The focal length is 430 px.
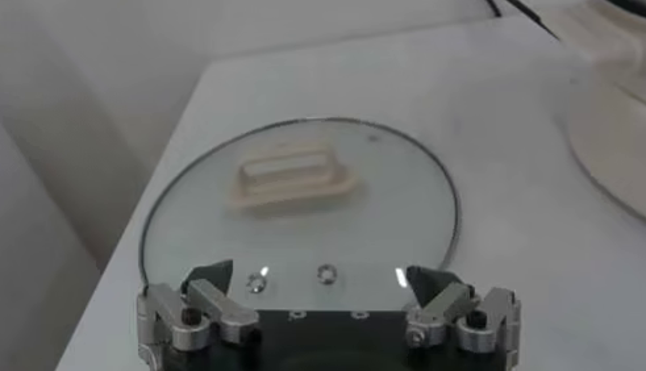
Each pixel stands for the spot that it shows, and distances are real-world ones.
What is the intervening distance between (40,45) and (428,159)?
62.6 centimetres

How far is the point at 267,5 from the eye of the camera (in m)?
0.631

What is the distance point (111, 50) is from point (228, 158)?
1.184 ft

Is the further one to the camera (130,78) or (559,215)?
(130,78)

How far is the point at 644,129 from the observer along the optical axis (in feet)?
1.014

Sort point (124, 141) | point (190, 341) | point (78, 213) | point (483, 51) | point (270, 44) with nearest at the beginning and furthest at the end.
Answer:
point (190, 341)
point (483, 51)
point (270, 44)
point (124, 141)
point (78, 213)

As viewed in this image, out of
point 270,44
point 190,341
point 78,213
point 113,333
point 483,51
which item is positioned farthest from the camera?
point 78,213

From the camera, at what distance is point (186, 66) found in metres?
0.684

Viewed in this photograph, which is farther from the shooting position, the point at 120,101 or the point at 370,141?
the point at 120,101

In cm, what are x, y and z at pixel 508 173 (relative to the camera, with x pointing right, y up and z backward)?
(16.7, 1.2, -40.0)

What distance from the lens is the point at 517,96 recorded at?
1.604ft

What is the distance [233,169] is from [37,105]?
0.502 metres

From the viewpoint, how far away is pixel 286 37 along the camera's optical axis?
664mm

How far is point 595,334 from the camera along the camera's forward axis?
10.99 inches

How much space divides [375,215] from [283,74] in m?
0.317

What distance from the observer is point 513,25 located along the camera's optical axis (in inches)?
24.70

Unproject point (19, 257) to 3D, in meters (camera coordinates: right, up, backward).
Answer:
(-0.451, -0.106, -0.617)

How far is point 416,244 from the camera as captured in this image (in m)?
0.344

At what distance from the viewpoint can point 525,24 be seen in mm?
625

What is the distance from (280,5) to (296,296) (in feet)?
1.545

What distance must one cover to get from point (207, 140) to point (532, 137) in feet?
1.147

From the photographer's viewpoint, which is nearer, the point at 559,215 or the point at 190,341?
the point at 190,341

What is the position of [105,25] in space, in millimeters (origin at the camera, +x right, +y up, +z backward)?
(-334, 246, -635)
